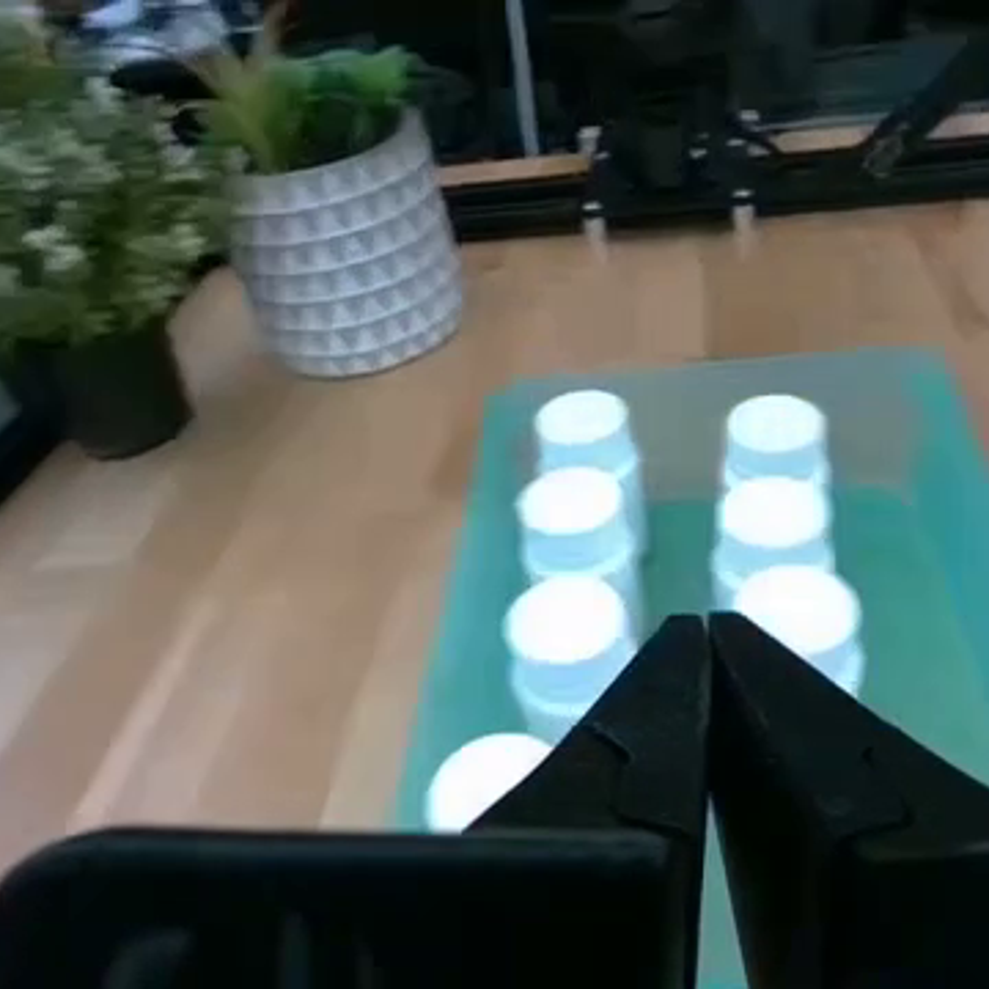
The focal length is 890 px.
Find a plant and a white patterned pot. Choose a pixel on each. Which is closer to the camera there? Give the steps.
Plant: pixel (9, 196), depth ≈ 37.6 cm
White patterned pot: pixel (347, 259), depth ≈ 49.8 cm
Compare the depths: 37.6 < 49.8
Answer: plant
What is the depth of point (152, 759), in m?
0.338
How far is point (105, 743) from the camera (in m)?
0.346
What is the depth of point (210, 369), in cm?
57.7
